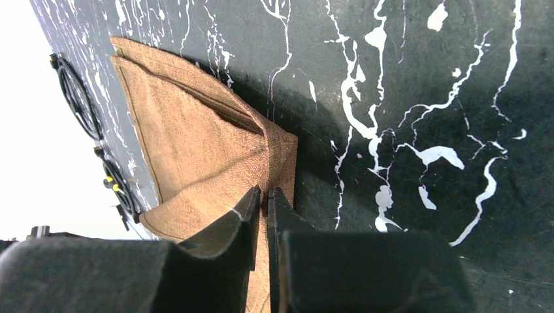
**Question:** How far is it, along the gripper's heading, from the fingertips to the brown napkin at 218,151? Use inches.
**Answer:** 2.4 in

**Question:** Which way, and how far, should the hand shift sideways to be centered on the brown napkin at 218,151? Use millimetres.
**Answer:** 36 mm left

